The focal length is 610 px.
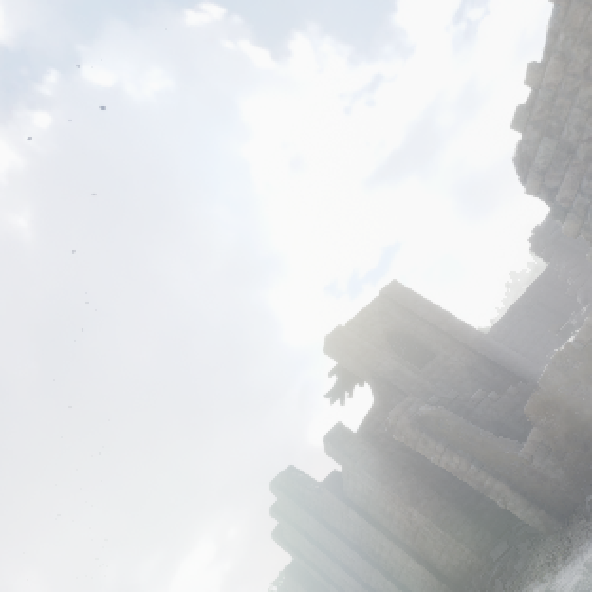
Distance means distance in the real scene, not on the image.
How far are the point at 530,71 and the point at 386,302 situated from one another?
21110mm

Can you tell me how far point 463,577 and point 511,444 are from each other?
10213mm

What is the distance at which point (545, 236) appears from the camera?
107ft

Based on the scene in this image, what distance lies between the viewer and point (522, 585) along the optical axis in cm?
2155

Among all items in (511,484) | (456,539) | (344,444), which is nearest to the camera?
(511,484)

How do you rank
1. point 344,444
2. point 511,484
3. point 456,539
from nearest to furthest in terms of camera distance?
point 511,484 < point 456,539 < point 344,444

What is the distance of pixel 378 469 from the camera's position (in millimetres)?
27423

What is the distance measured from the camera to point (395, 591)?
3347cm

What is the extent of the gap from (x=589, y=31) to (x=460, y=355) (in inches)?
822

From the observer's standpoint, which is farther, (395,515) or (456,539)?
(395,515)

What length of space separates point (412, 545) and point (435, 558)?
1348 mm

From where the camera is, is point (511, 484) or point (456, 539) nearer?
point (511, 484)

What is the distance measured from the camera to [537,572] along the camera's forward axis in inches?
808

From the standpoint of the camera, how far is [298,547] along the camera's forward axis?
140 feet

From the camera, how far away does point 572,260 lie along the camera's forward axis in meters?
31.3

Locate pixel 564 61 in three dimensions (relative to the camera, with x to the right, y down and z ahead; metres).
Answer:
(5.54, -4.65, 14.18)

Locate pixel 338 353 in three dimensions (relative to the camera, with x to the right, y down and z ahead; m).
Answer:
(2.21, 3.44, 32.77)

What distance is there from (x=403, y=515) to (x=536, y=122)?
19417mm

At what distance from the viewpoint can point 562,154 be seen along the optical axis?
15.1 metres

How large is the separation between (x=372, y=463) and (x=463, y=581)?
7.43m

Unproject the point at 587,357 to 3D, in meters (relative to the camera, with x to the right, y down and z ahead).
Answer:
(7.89, 1.89, 17.09)

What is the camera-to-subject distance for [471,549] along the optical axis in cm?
2499
